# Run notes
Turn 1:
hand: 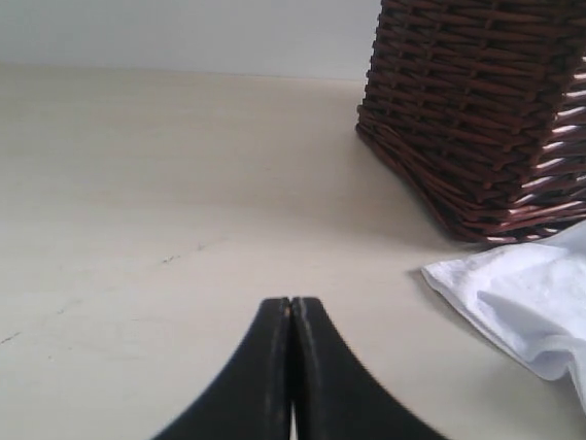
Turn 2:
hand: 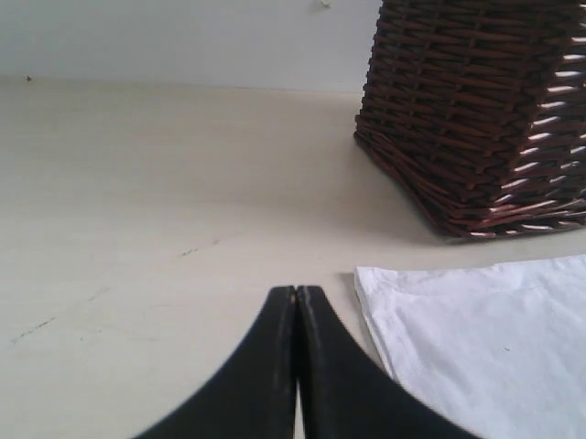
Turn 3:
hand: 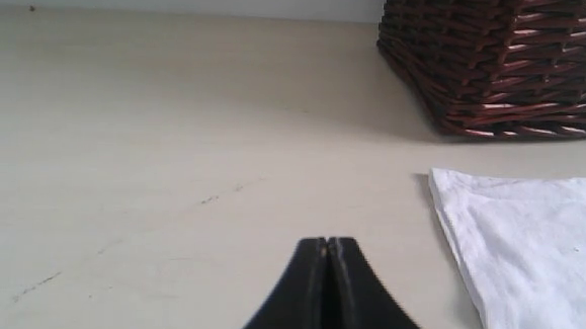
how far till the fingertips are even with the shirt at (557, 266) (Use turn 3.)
About 7.7 inches.
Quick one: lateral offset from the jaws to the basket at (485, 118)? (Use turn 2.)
Right by 6.2 inches.
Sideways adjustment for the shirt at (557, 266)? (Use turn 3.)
Right by 6.3 inches.
